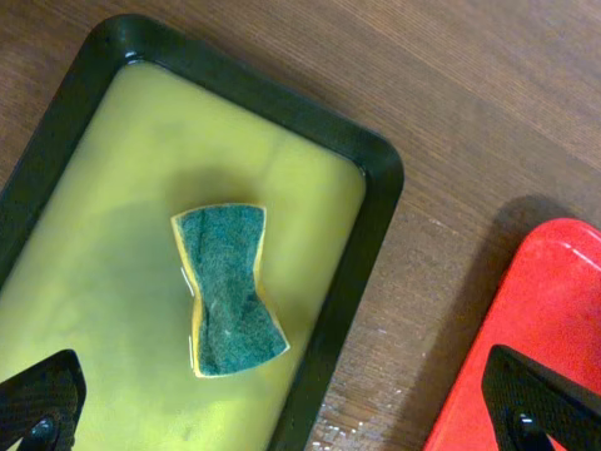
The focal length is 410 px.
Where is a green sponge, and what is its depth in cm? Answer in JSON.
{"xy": [237, 332], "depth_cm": 22.0}
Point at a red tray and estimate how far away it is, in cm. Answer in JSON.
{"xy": [587, 312], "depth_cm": 30.7}
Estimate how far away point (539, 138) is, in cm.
31.5
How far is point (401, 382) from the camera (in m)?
0.27
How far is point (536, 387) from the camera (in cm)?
7.7
